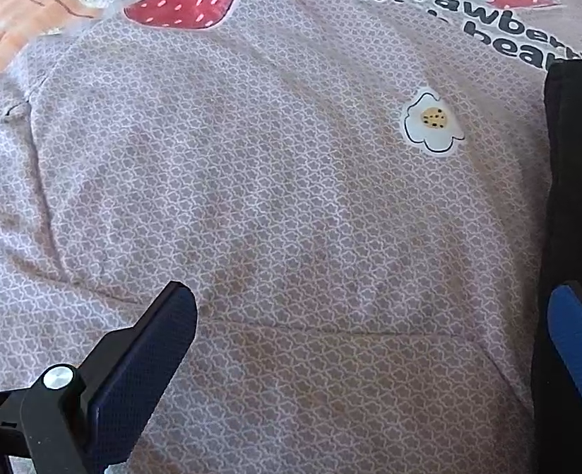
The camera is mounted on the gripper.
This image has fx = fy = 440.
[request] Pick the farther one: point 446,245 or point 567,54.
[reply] point 567,54
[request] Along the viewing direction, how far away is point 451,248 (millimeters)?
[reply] 151
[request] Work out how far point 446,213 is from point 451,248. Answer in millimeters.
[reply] 16
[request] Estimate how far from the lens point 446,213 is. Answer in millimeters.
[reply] 159
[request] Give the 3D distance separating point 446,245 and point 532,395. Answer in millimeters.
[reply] 64
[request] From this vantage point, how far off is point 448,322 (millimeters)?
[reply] 138
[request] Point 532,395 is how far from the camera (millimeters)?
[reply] 125
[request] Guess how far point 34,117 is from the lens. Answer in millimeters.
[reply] 165
